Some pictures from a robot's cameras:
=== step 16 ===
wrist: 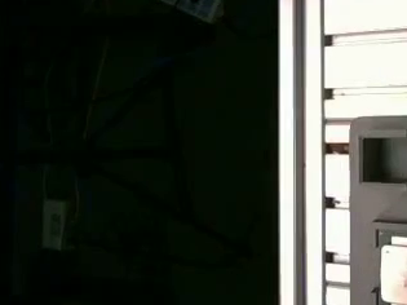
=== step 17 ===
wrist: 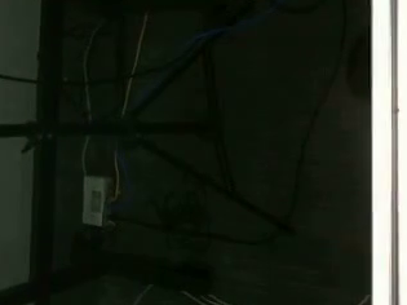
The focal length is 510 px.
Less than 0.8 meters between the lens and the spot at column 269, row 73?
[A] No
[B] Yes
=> A
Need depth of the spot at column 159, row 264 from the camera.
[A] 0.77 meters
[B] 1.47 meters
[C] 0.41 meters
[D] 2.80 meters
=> B
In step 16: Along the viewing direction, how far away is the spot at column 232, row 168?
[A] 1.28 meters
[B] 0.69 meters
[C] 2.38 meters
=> A
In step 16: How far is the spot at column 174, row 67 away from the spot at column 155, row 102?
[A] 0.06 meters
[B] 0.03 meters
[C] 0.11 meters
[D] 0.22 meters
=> C
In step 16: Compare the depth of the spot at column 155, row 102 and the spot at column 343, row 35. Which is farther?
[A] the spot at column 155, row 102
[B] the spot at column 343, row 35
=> A
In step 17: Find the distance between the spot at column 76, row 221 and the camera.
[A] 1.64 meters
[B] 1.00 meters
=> A
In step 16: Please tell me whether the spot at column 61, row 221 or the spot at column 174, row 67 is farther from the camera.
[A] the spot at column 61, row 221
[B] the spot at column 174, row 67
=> A
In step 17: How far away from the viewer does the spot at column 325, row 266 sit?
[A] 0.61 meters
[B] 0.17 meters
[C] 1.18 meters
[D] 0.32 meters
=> C
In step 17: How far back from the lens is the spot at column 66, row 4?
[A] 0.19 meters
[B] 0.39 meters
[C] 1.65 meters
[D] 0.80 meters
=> C
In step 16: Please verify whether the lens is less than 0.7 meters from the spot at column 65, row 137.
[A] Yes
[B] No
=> B
